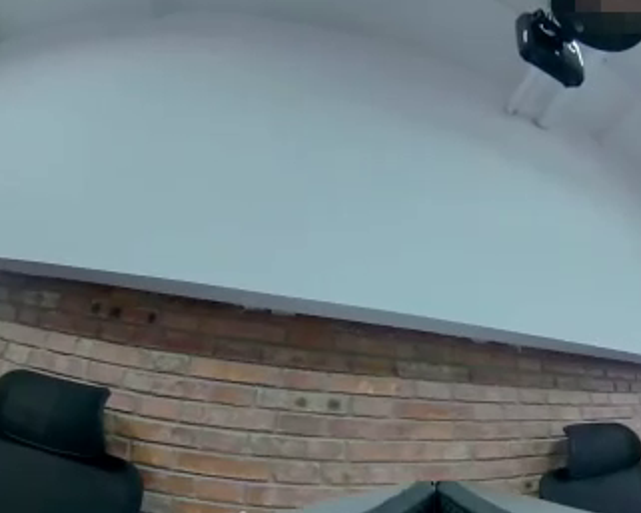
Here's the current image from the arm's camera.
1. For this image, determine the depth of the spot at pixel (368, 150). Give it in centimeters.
110.0
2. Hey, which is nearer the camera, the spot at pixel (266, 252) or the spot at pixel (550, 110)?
spot at pixel (266, 252)
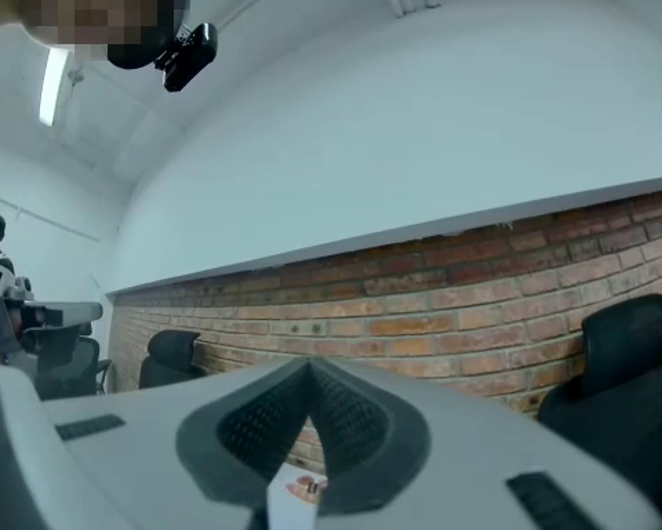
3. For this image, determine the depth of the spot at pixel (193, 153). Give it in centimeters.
130.9
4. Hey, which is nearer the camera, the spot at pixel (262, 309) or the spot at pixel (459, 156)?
spot at pixel (459, 156)
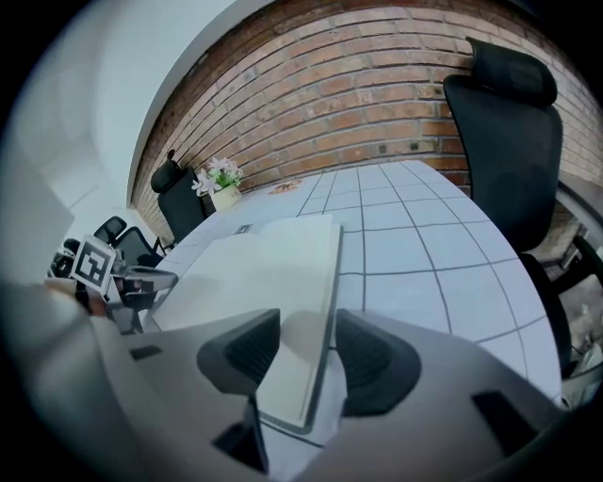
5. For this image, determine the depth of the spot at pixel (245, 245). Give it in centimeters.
23.9
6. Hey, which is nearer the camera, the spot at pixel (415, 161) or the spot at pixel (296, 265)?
spot at pixel (296, 265)
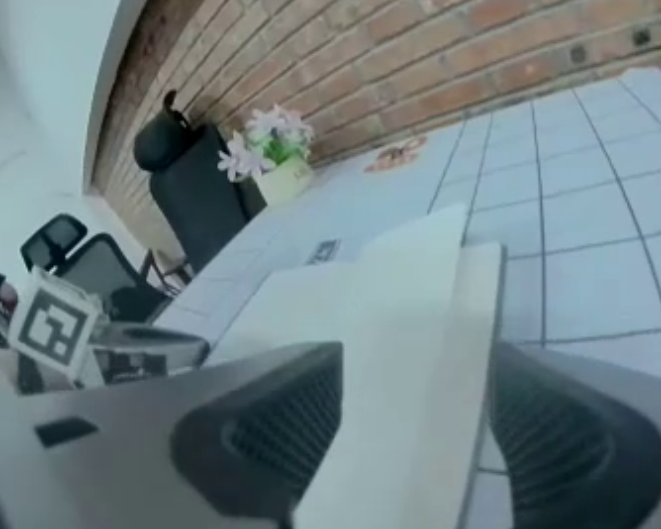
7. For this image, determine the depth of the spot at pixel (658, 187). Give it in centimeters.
12.8
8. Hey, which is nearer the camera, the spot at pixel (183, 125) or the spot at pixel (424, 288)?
spot at pixel (424, 288)
